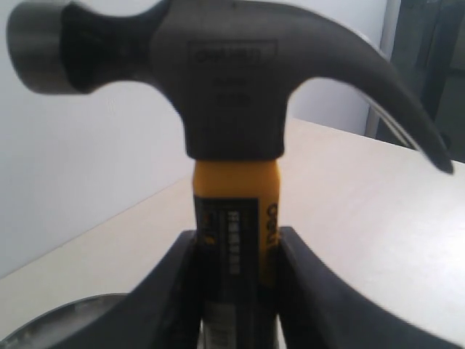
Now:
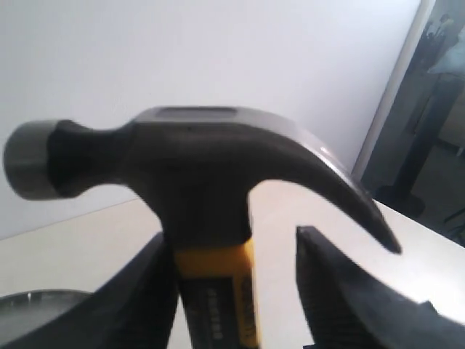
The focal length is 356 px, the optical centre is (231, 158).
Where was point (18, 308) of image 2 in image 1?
[57, 322]
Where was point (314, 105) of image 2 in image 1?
hidden
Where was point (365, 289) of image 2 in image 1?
on the gripper
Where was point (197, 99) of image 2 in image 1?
hidden
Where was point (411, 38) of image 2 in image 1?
out of view
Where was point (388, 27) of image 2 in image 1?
out of view
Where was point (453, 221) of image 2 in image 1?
out of view
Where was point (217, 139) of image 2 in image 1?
moved
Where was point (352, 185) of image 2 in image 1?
moved
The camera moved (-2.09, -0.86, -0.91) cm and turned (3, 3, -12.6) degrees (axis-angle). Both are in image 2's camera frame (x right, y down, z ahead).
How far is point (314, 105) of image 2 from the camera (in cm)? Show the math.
In image 1: hidden, so can't triangulate
Depth by eye ≈ 92.8 cm
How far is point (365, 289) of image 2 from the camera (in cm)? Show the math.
In image 1: it moves with the camera, so can't triangulate
Depth by eye ≈ 7.8 cm
